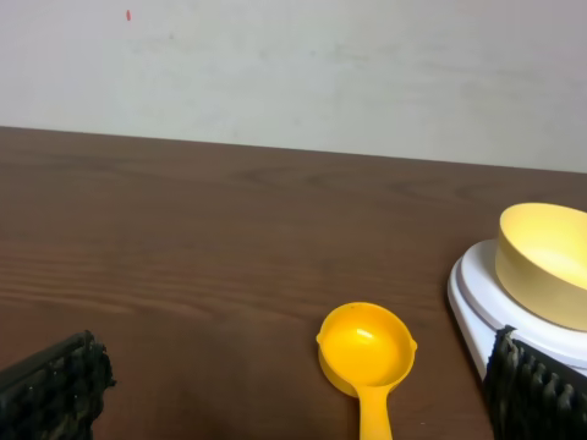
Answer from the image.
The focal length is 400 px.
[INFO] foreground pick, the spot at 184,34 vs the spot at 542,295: The spot at 542,295
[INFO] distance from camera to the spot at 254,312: 0.316 m
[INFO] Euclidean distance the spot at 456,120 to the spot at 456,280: 0.346 m
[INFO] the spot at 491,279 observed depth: 0.314 m
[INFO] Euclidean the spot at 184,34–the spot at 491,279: 0.469 m
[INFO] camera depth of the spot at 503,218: 0.309 m
